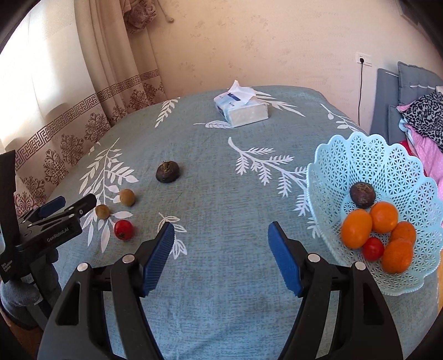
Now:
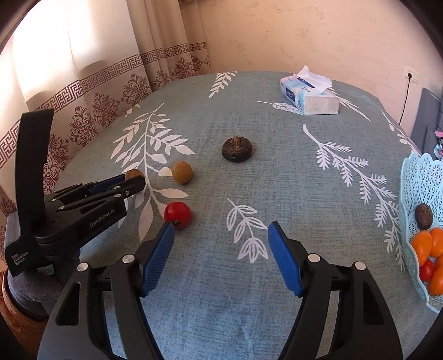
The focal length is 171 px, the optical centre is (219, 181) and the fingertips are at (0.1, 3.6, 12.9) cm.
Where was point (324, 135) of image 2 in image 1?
[248, 143]
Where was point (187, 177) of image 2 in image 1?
[131, 200]
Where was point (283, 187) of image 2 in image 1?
[201, 196]
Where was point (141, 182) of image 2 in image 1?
[92, 201]
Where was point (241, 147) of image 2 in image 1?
[168, 170]
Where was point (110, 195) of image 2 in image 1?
[65, 215]
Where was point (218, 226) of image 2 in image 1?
[151, 234]
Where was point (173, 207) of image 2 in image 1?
[119, 224]
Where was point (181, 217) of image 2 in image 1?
[125, 231]
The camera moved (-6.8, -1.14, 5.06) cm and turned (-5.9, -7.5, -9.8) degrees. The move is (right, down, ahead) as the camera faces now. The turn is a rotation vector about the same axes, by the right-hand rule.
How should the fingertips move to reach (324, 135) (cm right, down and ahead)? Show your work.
In image 1: (248, 143)
Lens distortion: too large to triangulate
Depth ≈ 23.5 cm
Right of the camera ≈ 17.2 cm
Down from the camera ≈ -7.6 cm
From the fingertips = (right, down, depth) − fingertips = (17.2, -7.6, 23.5) − (0.1, 3.6, 12.9) = (17.1, -11.2, 10.6) cm
Is that point where the fingertips would close? no
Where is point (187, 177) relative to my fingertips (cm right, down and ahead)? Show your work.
In image 1: (131, 200)
Lens distortion: too large to triangulate
Depth ≈ 20.6 cm
Right of the camera = (x − centre x) × depth / focal length = (187 − 219) × 20.6 / 171 = -3.9 cm
Down from the camera = (y − centre y) × depth / focal length = (177 − 181) × 20.6 / 171 = -0.5 cm
From the fingertips = (right, down, depth) − fingertips = (-3.9, -0.5, 20.6) − (0.1, 3.6, 12.9) = (-4.0, -4.1, 7.7) cm
Is that point where the fingertips would close? no
